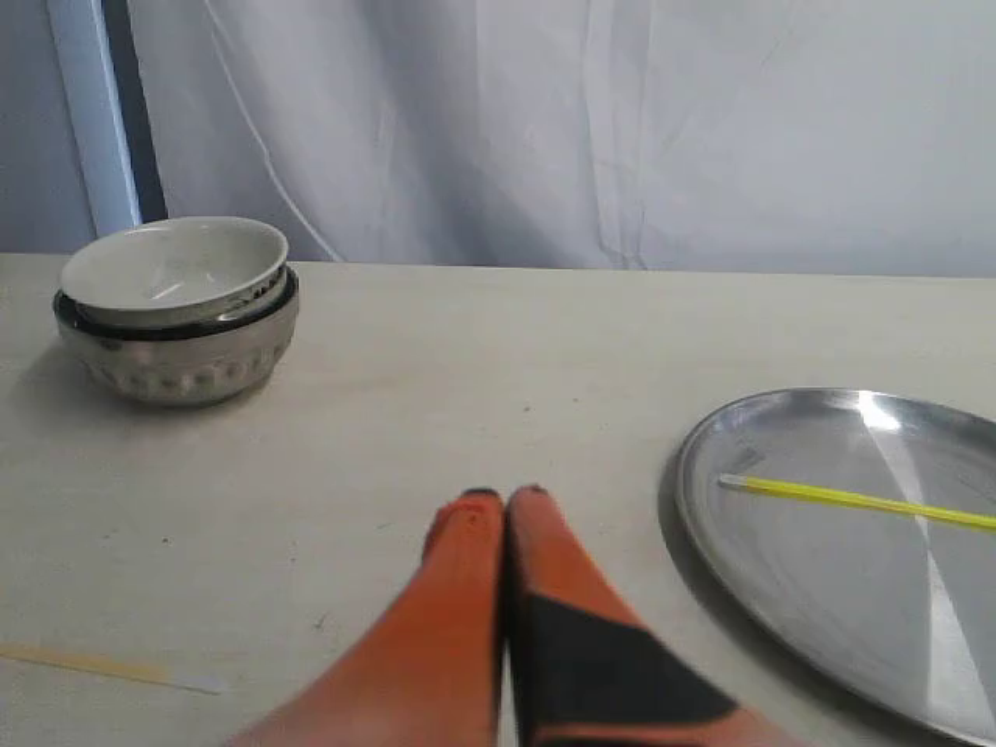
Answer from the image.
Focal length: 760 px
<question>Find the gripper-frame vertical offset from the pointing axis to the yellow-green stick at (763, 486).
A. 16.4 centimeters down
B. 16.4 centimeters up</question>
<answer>A</answer>
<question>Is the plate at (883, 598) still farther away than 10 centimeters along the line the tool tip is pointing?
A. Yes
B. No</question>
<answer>A</answer>
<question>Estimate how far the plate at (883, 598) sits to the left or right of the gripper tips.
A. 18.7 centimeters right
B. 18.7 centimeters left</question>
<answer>A</answer>
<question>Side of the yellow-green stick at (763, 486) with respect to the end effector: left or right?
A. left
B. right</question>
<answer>B</answer>
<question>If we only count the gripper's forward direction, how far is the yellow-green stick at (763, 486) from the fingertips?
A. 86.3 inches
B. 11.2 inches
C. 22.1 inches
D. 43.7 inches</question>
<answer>B</answer>
